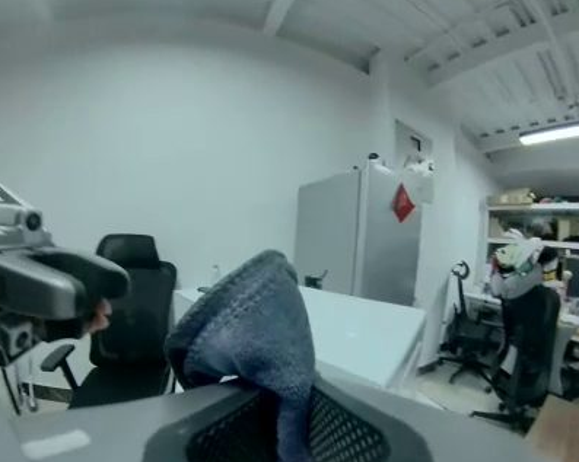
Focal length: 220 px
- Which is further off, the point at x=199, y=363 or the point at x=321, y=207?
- The point at x=321, y=207.
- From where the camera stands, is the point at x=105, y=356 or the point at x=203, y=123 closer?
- The point at x=105, y=356.
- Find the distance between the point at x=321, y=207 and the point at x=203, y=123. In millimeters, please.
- About 890 mm.
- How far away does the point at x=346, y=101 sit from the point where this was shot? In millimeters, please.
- About 1652 mm.
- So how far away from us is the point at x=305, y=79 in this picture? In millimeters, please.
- About 1530 mm.
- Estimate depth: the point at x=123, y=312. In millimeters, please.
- About 962 mm.
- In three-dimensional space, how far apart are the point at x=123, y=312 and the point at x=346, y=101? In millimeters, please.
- About 2093 mm.
